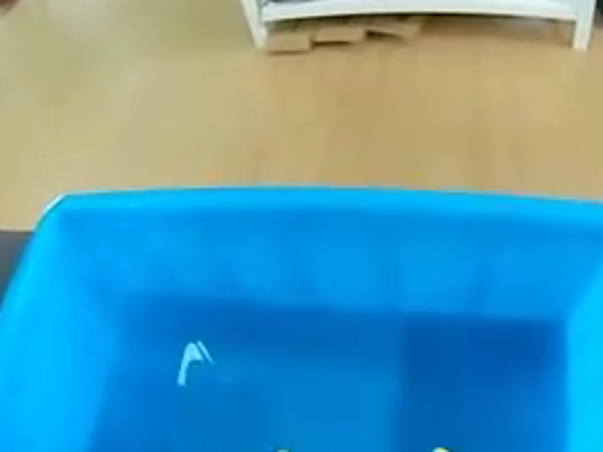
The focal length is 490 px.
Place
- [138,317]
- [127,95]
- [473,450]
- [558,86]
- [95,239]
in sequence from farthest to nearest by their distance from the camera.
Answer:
[127,95] → [558,86] → [138,317] → [95,239] → [473,450]

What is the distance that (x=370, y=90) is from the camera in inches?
54.93

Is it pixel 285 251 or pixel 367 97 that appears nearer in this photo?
pixel 285 251

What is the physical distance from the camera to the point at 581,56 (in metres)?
1.317

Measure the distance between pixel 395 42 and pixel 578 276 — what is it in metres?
1.520

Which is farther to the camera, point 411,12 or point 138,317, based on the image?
point 411,12

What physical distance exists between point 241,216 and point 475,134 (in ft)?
3.829

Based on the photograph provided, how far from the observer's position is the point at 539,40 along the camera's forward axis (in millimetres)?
1396

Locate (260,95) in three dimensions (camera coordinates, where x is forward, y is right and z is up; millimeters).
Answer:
(1507, -138, 415)

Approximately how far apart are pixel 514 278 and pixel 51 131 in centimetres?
195.2

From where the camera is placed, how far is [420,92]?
134.4 cm

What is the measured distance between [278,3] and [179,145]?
1.950 ft

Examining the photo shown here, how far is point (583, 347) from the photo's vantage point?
150 millimetres

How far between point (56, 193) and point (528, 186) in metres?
1.438

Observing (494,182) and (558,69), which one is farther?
(558,69)

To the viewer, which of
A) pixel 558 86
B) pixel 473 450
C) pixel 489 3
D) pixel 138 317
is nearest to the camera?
pixel 473 450

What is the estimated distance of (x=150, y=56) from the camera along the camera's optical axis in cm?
184.6

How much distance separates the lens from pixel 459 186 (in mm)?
1117

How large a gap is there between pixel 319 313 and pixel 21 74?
261.2cm

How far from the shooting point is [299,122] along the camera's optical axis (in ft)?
4.536

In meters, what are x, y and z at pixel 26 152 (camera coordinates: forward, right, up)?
(1.714, -1.109, 0.319)

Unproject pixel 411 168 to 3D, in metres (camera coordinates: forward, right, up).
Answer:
(1.185, 0.270, 0.146)

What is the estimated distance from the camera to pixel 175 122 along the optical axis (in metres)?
1.536
